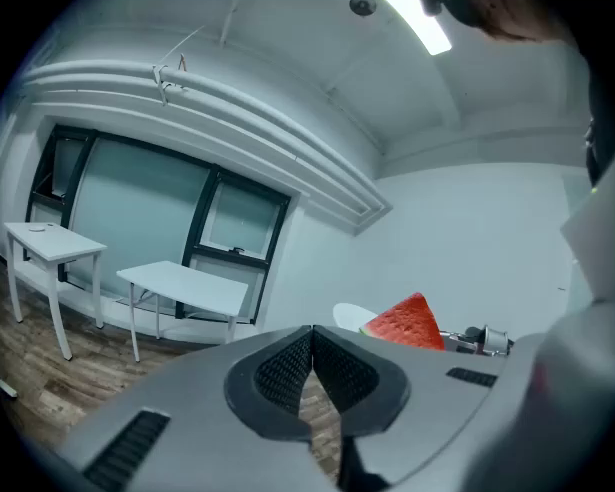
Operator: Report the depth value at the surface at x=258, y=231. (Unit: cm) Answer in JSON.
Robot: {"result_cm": 171.6}
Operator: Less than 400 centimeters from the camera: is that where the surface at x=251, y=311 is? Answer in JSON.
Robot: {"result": true}
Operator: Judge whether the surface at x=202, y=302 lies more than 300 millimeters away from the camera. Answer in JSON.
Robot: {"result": true}
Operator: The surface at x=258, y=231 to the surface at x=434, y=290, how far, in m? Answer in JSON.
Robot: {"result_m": 1.920}
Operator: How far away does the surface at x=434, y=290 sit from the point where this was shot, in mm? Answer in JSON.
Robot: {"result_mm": 1099}
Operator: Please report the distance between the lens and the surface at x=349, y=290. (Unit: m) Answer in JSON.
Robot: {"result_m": 1.919}
